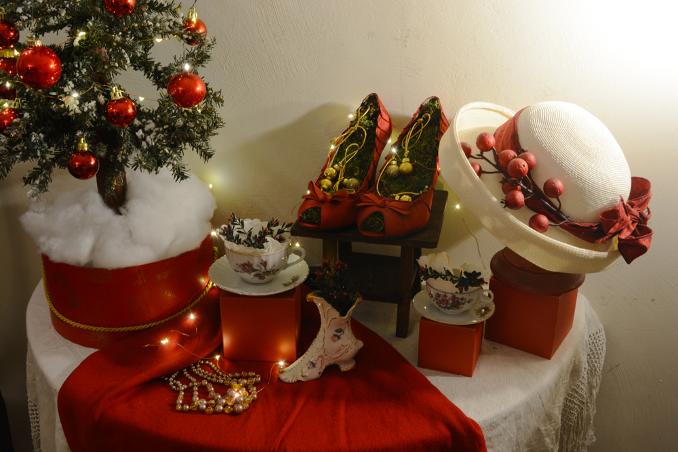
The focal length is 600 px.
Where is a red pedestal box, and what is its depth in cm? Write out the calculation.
Pixel: (530, 319)
Endpoints: (493, 314), (571, 324)
Apparent size = sqrt((571 - 493)**2 + (324 - 314)**2) = 79 px
Actual size ~ 11.6 cm
Distance from the camera = focal length * actual size / apparent size = 600 * 11.6 / 79 = 88.1 cm
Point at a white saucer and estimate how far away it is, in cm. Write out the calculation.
Pixel: (257, 290)
Endpoints: (209, 278), (305, 280)
Apparent size = sqrt((305 - 209)**2 + (280 - 278)**2) = 96 px
Actual size ~ 14.1 cm
Distance from the camera = focal length * actual size / apparent size = 600 * 14.1 / 96 = 88.1 cm
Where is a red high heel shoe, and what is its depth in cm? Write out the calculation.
Pixel: (406, 178)
Endpoints: (379, 236), (439, 101)
Apparent size = sqrt((439 - 379)**2 + (236 - 101)**2) = 148 px
Actual size ~ 23.5 cm
Distance from the camera = focal length * actual size / apparent size = 600 * 23.5 / 148 = 95.3 cm
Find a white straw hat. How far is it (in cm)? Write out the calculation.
Pixel: (557, 158)
Endpoints: (451, 124), (647, 244)
Apparent size = sqrt((647 - 451)**2 + (244 - 124)**2) = 230 px
Actual size ~ 30.2 cm
Distance from the camera = focal length * actual size / apparent size = 600 * 30.2 / 230 = 78.8 cm
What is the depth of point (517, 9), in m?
0.948
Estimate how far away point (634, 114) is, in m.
0.960
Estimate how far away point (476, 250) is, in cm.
110.4
